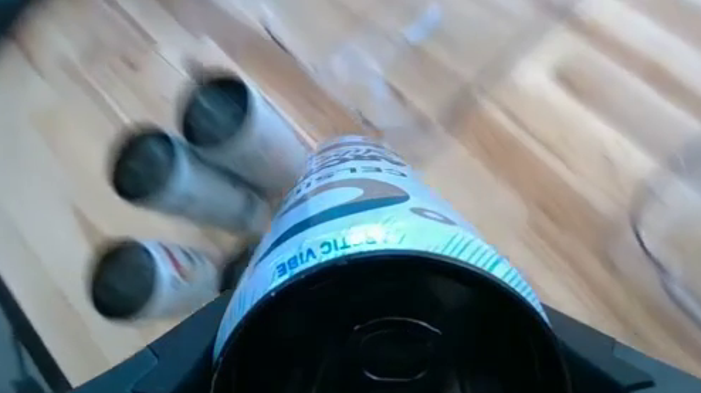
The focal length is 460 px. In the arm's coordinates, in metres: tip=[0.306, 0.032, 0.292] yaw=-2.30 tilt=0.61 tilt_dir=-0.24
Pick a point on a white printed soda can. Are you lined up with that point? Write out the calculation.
White printed soda can: pixel (390, 378)
Where the gripper would land if lowered straight down: (368, 304)
Offset right in the picture ≈ 0.010 m
Offset up in the picture ≈ -0.011 m
Picture right, in the arm's axes = (cos(yaw), sin(yaw)) = (cos(-2.30), sin(-2.30)) = (-0.666, -0.746)
Picture up, in the arm's axes = (-sin(yaw), cos(yaw)) = (0.746, -0.666)
Move = offset right × picture right + offset up × picture up = 0.010 × (-0.666, -0.746) + (-0.011) × (0.746, -0.666) = (-0.015, 0.000) m
Target = tip + move = (0.306, 0.032) + (-0.015, 0.000) = (0.291, 0.032) m
Distance to move = √((-0.015)² + 0.000²) = 0.015 m
Lined up (within 0.02 m)? 0.015 < 0.02, so yes
